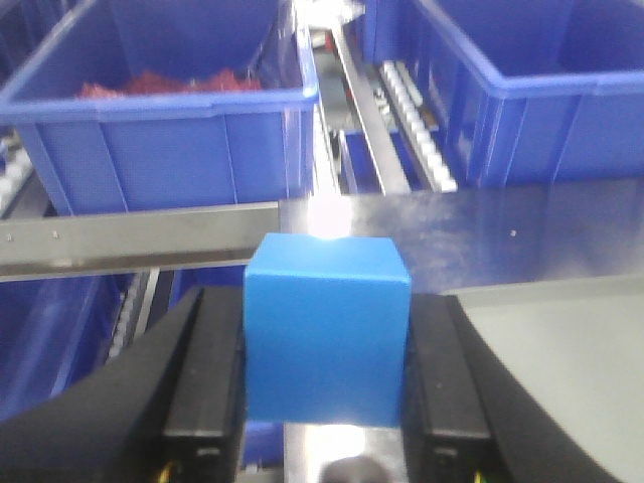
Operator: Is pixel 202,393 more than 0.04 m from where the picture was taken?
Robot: Yes.
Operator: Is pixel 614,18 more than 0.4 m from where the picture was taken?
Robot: Yes.
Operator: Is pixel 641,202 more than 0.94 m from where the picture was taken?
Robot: No.
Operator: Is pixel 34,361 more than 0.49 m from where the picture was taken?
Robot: Yes.
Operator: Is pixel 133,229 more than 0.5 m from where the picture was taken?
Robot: Yes.
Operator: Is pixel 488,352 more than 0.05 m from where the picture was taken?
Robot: Yes.
